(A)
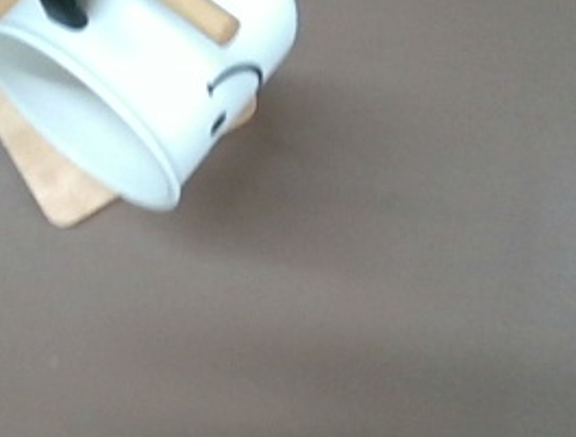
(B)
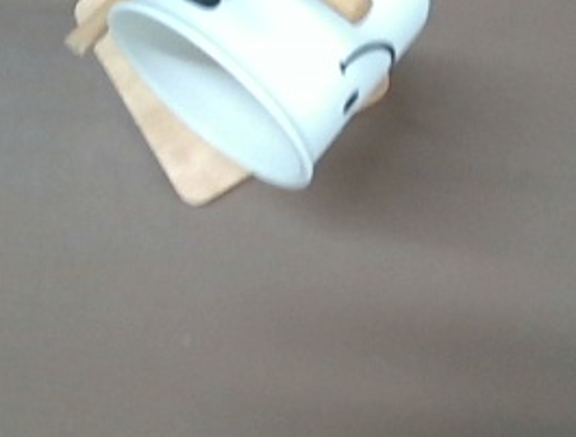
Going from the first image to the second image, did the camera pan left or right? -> left
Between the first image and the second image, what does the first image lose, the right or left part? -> left
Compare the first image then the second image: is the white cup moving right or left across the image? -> right
